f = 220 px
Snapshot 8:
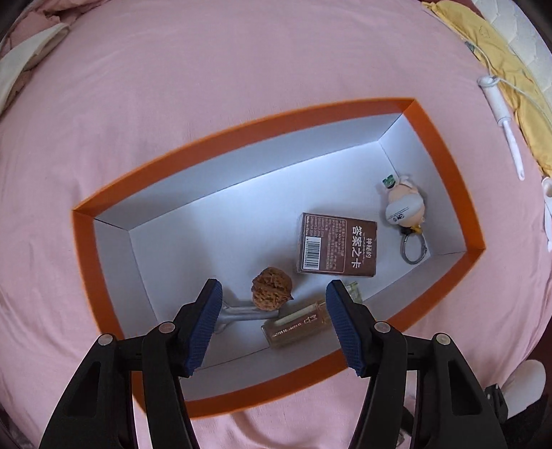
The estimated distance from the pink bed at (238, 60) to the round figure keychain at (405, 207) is 8.1 inches.
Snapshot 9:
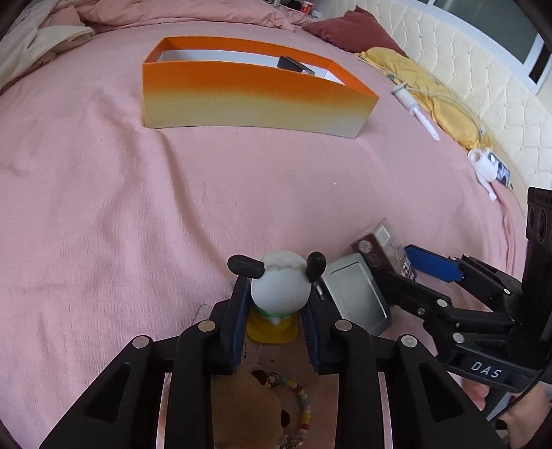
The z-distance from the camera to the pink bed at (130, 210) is 4.5 inches.
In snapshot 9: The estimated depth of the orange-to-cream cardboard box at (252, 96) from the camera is 6.6 inches.
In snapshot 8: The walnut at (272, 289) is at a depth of 5.0 inches.
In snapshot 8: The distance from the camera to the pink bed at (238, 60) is 7.0 inches.
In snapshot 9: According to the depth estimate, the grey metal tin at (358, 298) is 4.4 inches from the camera.
